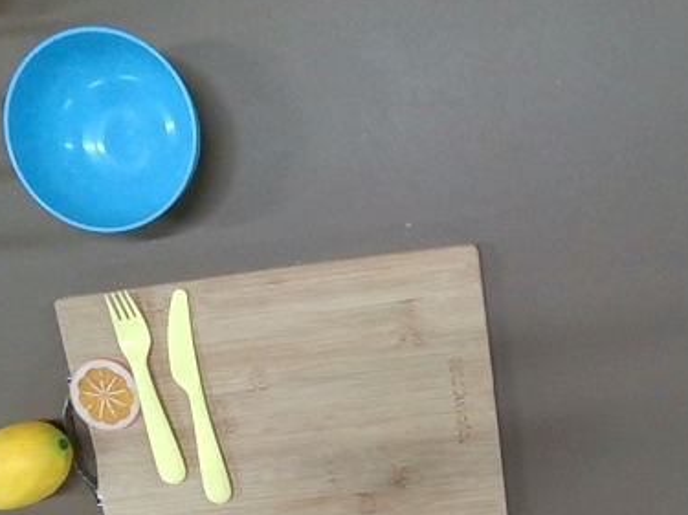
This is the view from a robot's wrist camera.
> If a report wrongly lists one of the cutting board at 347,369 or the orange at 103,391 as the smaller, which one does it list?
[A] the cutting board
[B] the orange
A
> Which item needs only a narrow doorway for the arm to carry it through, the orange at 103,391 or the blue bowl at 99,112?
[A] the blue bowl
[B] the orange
B
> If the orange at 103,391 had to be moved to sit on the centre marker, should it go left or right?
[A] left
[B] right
B
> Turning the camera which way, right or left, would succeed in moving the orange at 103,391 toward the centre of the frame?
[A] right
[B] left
B
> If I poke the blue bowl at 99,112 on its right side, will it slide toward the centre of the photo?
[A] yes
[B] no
B
